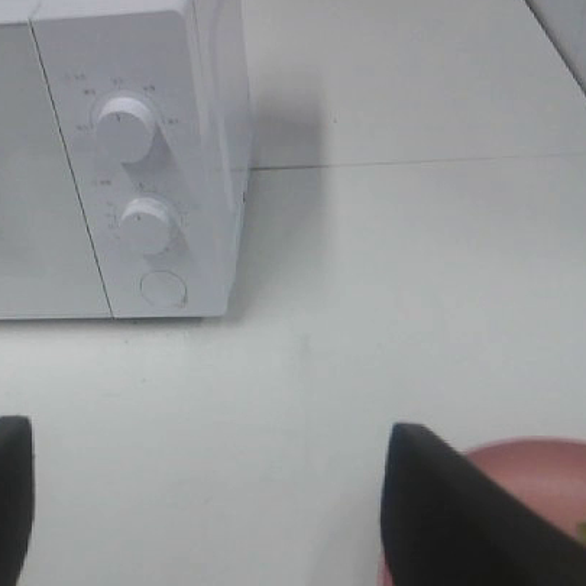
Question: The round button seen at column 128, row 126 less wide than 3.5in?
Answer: Yes.

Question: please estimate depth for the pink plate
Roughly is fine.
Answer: About 17in.

